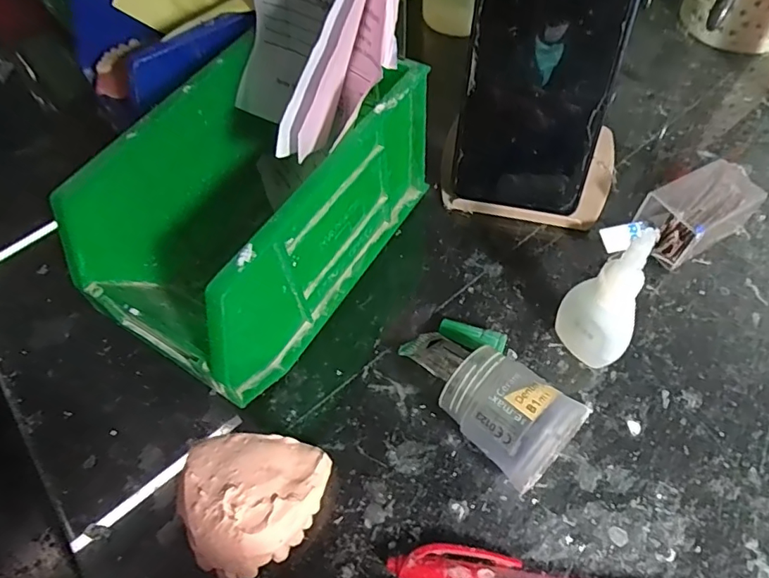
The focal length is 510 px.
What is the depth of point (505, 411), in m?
0.206
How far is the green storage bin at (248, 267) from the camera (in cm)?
26.5
